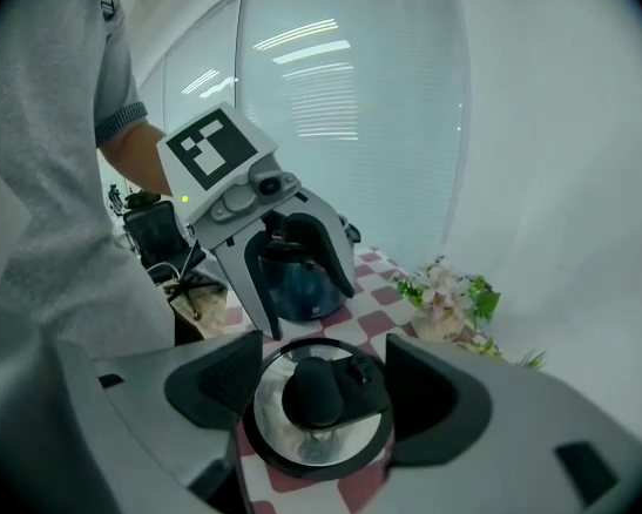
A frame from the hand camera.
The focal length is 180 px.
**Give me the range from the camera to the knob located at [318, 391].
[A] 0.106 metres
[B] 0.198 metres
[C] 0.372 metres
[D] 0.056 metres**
B

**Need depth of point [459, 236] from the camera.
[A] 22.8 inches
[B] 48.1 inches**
A

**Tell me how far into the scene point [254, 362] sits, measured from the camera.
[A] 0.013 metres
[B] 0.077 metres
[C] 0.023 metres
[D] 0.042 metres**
B

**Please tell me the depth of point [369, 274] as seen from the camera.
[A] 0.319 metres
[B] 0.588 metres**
B

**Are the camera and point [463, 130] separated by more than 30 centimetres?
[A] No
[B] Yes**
B

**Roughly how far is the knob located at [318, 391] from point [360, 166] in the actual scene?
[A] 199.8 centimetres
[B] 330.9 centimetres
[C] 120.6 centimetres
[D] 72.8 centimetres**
D

